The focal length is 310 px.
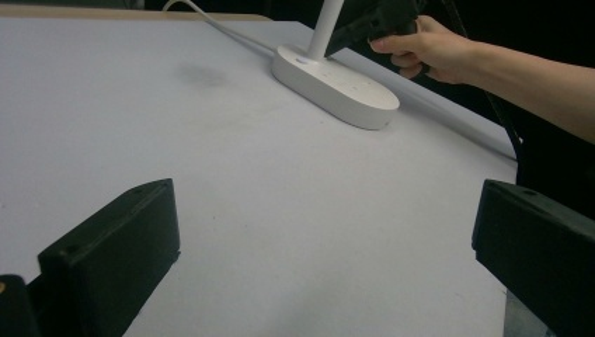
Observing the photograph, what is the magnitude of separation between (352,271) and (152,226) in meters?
0.15

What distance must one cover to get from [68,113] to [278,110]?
0.18 metres

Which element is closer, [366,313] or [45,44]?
[366,313]

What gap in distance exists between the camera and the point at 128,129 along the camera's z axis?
23.2cm

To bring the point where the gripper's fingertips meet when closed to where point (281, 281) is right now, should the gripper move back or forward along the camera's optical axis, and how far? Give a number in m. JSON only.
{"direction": "forward", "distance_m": 0.060}

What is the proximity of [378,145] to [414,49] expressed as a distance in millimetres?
146

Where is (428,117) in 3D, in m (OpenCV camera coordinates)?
(0.196, -0.077, 0.454)

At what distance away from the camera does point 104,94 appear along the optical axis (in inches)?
10.05

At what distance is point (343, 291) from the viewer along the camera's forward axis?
0.18 meters

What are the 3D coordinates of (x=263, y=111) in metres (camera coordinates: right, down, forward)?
(-0.036, -0.059, 0.316)

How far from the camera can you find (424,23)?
0.40m

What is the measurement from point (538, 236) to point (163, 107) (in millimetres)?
272

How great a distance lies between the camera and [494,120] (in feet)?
1.86

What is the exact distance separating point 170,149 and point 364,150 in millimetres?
187

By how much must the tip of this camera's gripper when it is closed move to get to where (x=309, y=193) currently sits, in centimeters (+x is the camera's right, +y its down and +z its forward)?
(0.0, 1.2, 12.7)

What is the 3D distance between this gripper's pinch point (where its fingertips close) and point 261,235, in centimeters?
9.4

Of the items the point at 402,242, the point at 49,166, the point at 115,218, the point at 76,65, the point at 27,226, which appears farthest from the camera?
the point at 76,65

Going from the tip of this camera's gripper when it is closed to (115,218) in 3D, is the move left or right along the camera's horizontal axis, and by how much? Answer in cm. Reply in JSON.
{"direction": "left", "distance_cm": 4.9}

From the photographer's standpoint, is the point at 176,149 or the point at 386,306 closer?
the point at 386,306

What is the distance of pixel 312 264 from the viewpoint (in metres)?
0.19

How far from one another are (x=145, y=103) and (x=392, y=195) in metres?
0.23

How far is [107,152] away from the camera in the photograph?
0.682ft

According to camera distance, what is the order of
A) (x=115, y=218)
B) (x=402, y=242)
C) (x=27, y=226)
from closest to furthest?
(x=115, y=218) < (x=27, y=226) < (x=402, y=242)

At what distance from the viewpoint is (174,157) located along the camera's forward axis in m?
0.22

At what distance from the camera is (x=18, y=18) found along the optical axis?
0.30 metres

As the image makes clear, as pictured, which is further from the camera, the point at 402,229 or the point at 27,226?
the point at 402,229

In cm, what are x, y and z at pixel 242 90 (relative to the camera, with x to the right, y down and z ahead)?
(-6.2, -8.7, 33.7)
